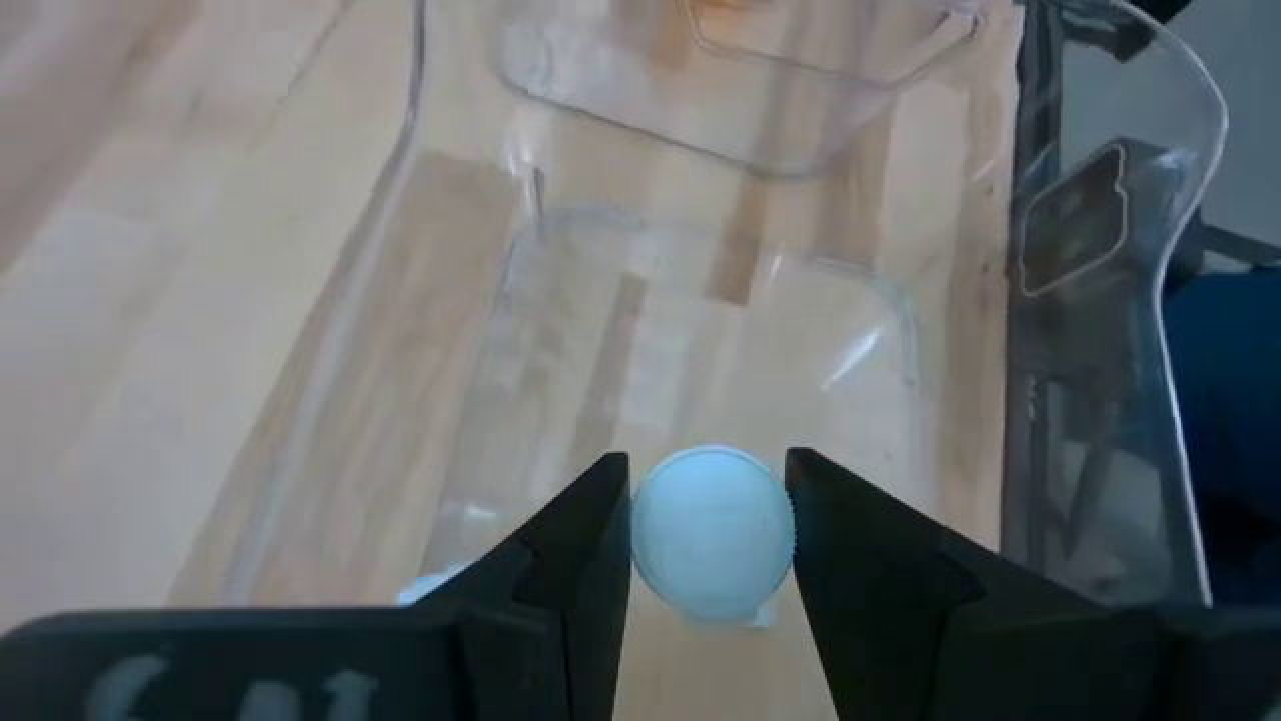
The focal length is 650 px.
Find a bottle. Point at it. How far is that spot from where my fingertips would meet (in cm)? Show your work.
Where the fingertips would meet: pixel (706, 481), depth ≈ 11.0 cm
Bottle: pixel (709, 525), depth ≈ 9.9 cm
Forward = object depth - fingertip depth = 9.9 - 11.0 = -1.1 cm
Right of the fingertips ≈ 0.0 cm
Down from the fingertips ≈ 0.5 cm
Total distance = sqrt(forward^2 + right^2 + down^2) = sqrt((-1.1)^2 + 0.0^2 + 0.5^2) = 1.2 cm
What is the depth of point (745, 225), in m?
0.239
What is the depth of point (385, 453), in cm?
19.0
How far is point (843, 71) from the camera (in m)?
0.274
